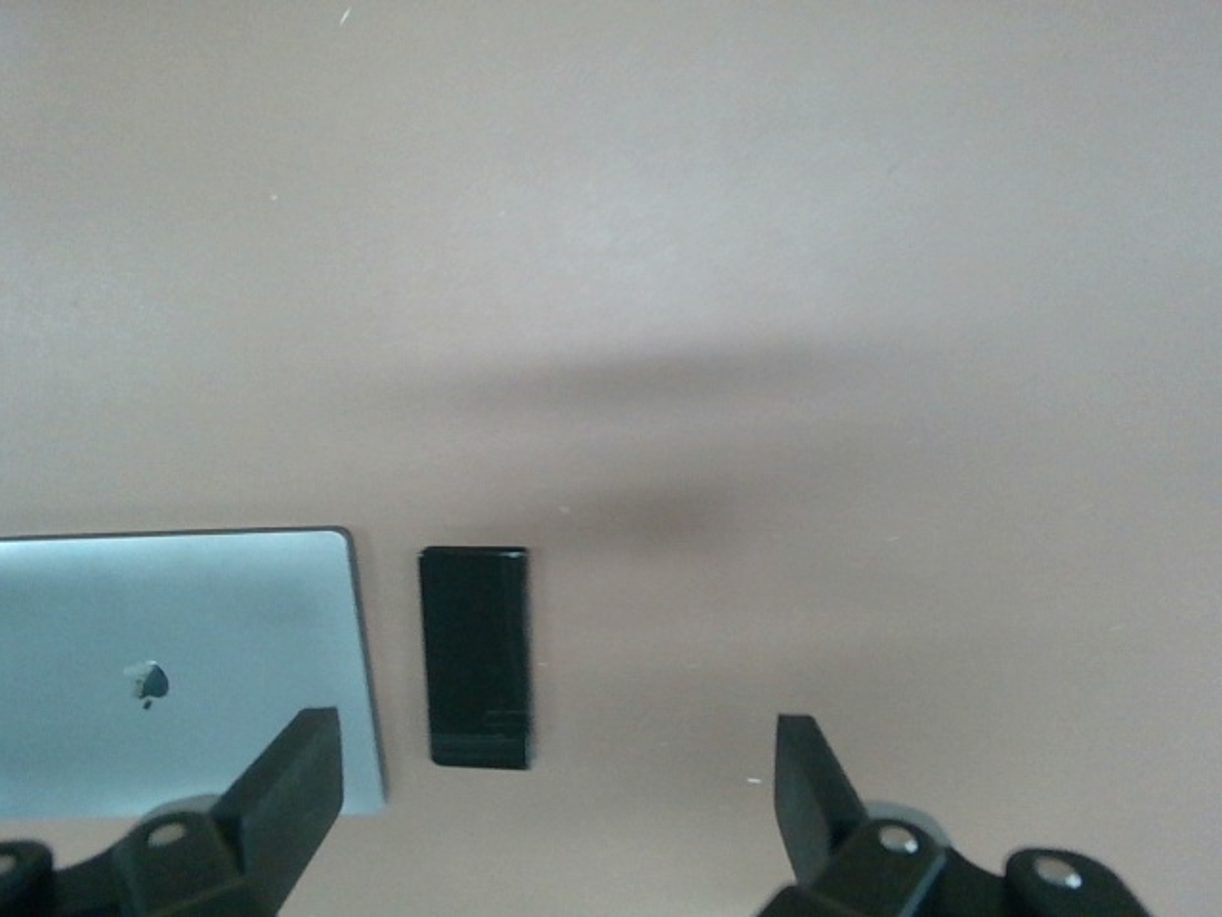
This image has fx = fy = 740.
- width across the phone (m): 0.07
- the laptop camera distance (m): 0.51
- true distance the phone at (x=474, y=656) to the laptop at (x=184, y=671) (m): 0.21
